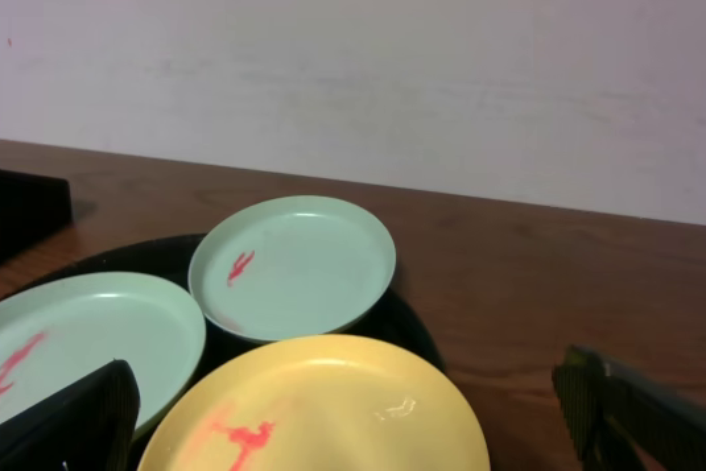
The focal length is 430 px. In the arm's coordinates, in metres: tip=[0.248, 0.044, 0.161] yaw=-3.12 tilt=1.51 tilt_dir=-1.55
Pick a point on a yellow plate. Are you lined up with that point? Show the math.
Yellow plate: pixel (326, 403)
Spot straight below the gripper: below the image
Offset right in the image ≈ -0.001 m
Offset up in the image ≈ 0.123 m
Image right, in the arm's axes = (cos(yaw), sin(yaw)) = (cos(-3.12), sin(-3.12)) = (-1.000, -0.022)
Image up, in the arm's axes = (-sin(yaw), cos(yaw)) = (0.022, -1.000)
Move = offset right · image right + offset up · image up = -0.001 · (-1.000, -0.022) + 0.123 · (0.022, -1.000) = (0.004, -0.123) m
New position = tip + move = (0.248, 0.044) + (0.004, -0.123) = (0.252, -0.079) m
Length of the move = √(0.004² + (-0.123)²) = 0.123 m
Lined up (within 0.02 m)? 0.123 ≥ 0.02, so no
